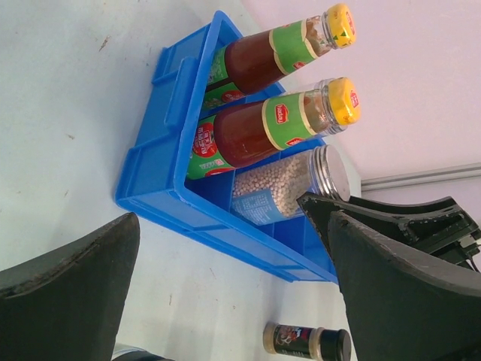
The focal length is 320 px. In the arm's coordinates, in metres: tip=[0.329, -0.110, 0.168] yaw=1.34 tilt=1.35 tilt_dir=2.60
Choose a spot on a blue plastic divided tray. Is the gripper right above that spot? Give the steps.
Blue plastic divided tray: pixel (180, 203)
Spot straight below the gripper: (61, 244)
Offset right in the image ~ 0.056 m
Offset up in the image ~ 0.033 m
Image right, in the arm's axes = (cos(yaw), sin(yaw)) = (cos(1.34), sin(1.34)) = (0.229, 0.973)
Image up, in the arm's axes = (-sin(yaw), cos(yaw)) = (-0.973, 0.229)
Move = offset right * image right + offset up * image up = 0.056 * (0.229, 0.973) + 0.033 * (-0.973, 0.229) = (-0.019, 0.062) m
New position = tip + move = (0.329, -0.110) + (-0.019, 0.062) = (0.310, -0.048) m
Distance to move = sqrt((-0.019)**2 + 0.062**2) = 0.065 m
Lined up (within 0.02 m)? 0.065 >= 0.02, so no
